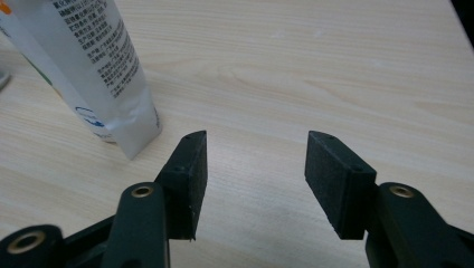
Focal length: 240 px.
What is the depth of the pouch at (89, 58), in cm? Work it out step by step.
Physical size ~ 5.0 cm
Opposite edges: (55, 89), (124, 27)
Size in pixels = sqrt((124 - 55)**2 + (89 - 27)**2) = 93 px
Depth = focal length * physical size / size in pixels = 240 * 5.0 / 93 = 12.9 cm
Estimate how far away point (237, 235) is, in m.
0.14
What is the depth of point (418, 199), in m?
0.06
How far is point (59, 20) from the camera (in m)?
0.10
